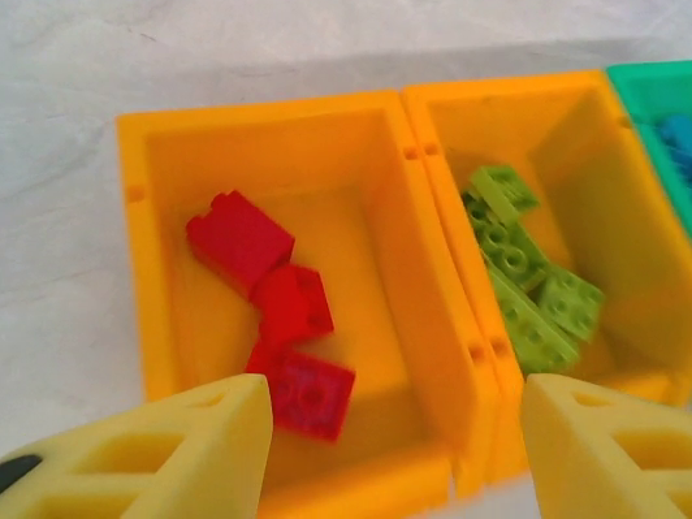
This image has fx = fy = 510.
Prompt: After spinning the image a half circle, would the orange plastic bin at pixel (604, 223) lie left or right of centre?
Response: left

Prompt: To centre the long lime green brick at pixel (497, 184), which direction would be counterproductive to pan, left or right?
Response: left

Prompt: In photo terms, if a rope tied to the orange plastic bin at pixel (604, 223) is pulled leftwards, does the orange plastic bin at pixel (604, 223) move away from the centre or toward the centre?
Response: toward the centre

